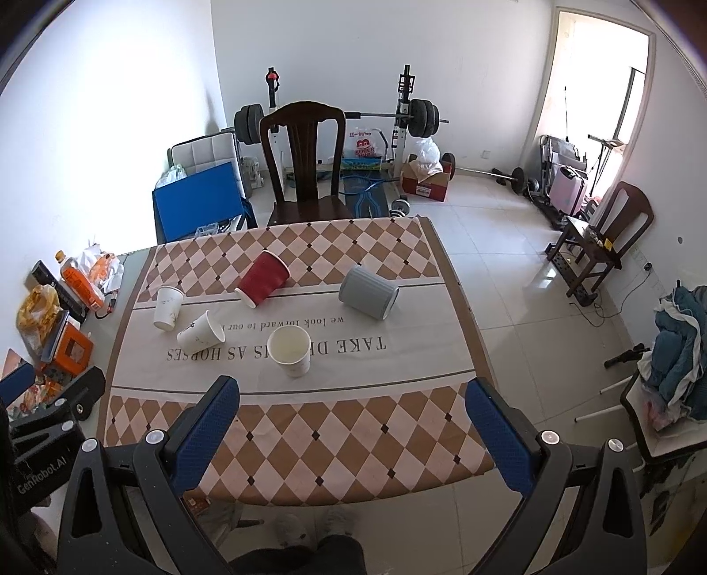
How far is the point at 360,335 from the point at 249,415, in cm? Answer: 26.9 cm
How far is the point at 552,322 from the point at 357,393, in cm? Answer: 157.3 cm
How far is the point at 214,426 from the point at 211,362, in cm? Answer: 48.5 cm
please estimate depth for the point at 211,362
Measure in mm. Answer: 499 mm
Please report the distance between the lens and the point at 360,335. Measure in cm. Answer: 54.5 cm
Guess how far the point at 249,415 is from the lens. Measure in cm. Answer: 43.9 cm
